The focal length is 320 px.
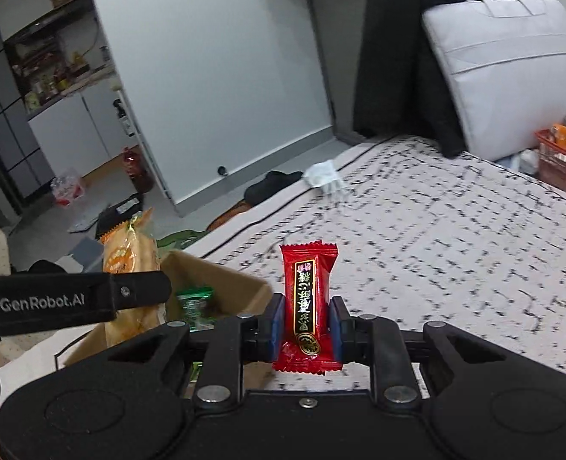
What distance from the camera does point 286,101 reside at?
4.854 feet

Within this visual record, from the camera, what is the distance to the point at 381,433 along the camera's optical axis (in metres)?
0.046

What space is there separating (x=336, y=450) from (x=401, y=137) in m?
0.622

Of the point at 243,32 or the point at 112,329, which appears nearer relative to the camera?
the point at 112,329

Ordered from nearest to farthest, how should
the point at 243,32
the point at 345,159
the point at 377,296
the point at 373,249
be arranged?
the point at 377,296, the point at 373,249, the point at 345,159, the point at 243,32

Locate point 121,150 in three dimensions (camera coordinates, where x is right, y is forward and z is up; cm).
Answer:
(-130.4, 226.9, 62.2)

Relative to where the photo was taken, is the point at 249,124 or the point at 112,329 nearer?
the point at 112,329

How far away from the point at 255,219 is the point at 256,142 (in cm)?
107.6

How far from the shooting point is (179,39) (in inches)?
43.03

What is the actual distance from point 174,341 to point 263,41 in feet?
4.868

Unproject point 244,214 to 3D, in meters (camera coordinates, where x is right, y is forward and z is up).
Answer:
(-0.065, 0.532, 0.025)

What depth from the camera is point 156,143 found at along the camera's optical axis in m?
1.272

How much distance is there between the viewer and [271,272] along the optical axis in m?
0.426

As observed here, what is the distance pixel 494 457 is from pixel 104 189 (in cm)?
239.4

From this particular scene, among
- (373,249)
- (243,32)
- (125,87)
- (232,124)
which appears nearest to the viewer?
(373,249)

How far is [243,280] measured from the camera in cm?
30.9

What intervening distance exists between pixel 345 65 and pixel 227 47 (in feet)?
1.793

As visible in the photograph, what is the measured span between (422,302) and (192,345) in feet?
0.965

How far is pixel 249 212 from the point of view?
1.751ft

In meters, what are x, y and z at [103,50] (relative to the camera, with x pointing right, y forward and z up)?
(-1.589, 2.107, 1.518)

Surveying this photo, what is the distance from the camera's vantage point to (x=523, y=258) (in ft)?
1.002

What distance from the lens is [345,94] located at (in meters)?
1.444

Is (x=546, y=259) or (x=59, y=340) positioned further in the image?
(x=59, y=340)
